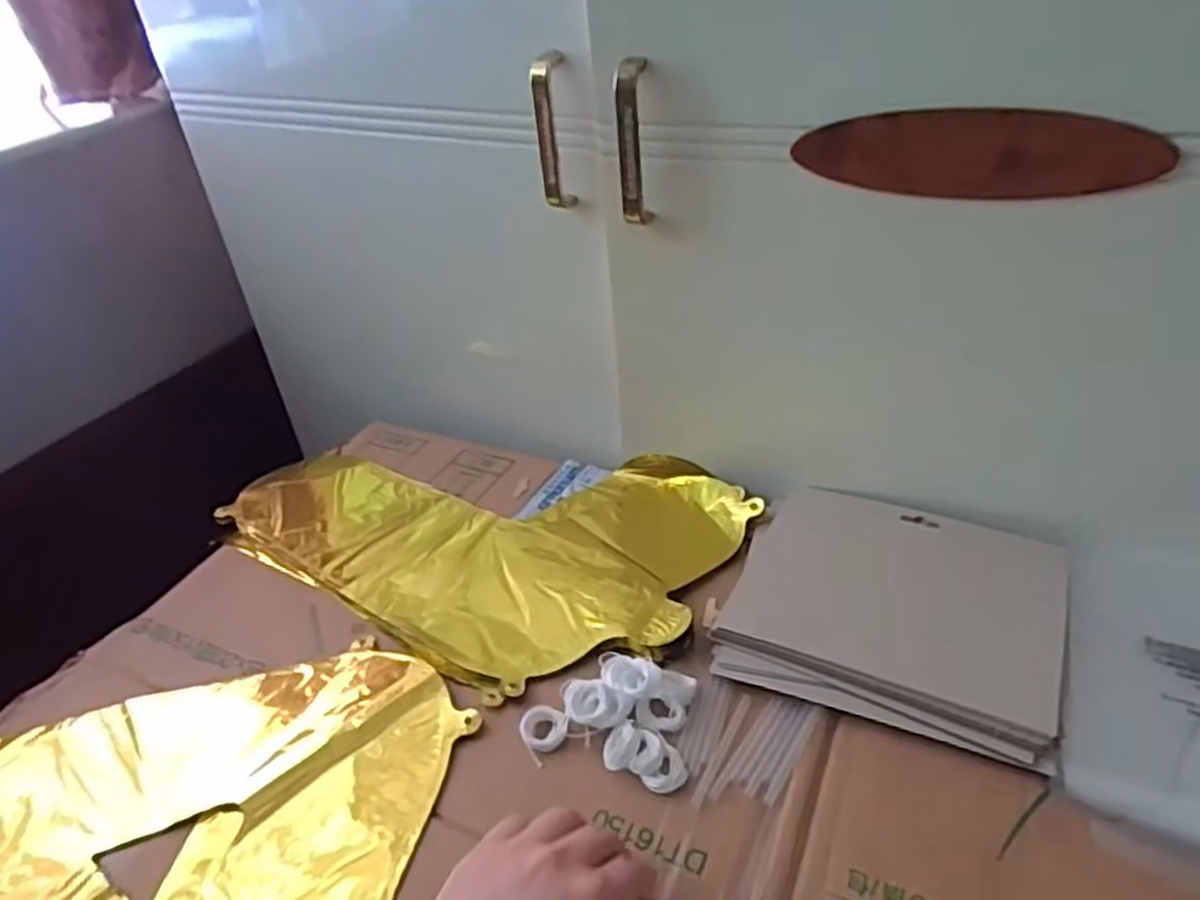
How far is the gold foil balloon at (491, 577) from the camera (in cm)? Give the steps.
Edges: (215, 512), (756, 519)
Real size ≈ 42.9 cm
Size in the image = sqrt((756 - 215)^2 + (519 - 512)^2) = 541 px
Focal length ≈ 810 px
Depth = focal length * real size / size in the image = 810 * 42.9 / 541 = 64.2 cm
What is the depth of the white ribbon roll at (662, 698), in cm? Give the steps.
Edges: (674, 670), (653, 730)
Real size ≈ 3.8 cm
Size in the image = sqrt((674 - 653)^2 + (730 - 670)^2) = 64 px
Depth = focal length * real size / size in the image = 810 * 3.8 / 64 = 48.1 cm
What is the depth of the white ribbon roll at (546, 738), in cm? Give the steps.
Edges: (526, 746), (565, 713)
Real size ≈ 3.0 cm
Size in the image = sqrt((565 - 526)^2 + (746 - 713)^2) = 51 px
Depth = focal length * real size / size in the image = 810 * 3.0 / 51 = 47.6 cm
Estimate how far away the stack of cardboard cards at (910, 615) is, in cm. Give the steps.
Edges: (717, 612), (1061, 715)
Real size ≈ 23.4 cm
Size in the image = sqrt((1061 - 717)^2 + (715 - 612)^2) = 359 px
Depth = focal length * real size / size in the image = 810 * 23.4 / 359 = 52.8 cm
